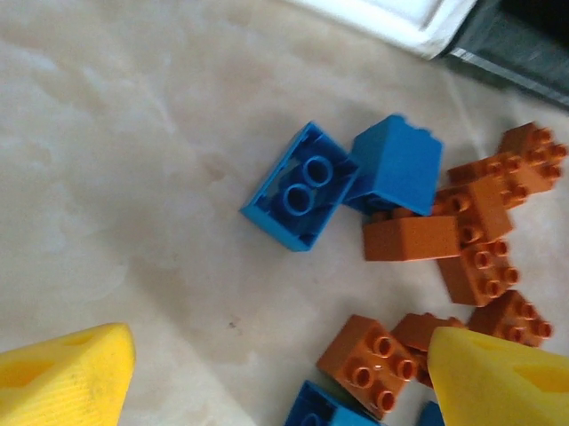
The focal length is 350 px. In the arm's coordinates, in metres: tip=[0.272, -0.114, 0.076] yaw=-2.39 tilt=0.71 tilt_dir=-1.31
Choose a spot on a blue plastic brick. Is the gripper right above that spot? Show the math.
Blue plastic brick: at (308, 182)
Where the gripper would land: (225, 315)
Gap right in the image ~ 0.029 m
Gap up in the image ~ 0.057 m
Image right, in the arm's axes = (cos(yaw), sin(yaw)) = (cos(-2.39), sin(-2.39)) = (-0.731, -0.683)
Image up, in the arm's axes = (-sin(yaw), cos(yaw)) = (0.683, -0.731)
Move = gap right * image right + gap up * image up = 0.029 * (-0.731, -0.683) + 0.057 * (0.683, -0.731) = (0.018, -0.061) m
New position = tip + move = (0.272, -0.114) + (0.018, -0.061) = (0.290, -0.175) m
Distance to move = sqrt(0.018**2 + (-0.061)**2) = 0.064 m
Lined up (within 0.02 m)? 0.064 >= 0.02, so no
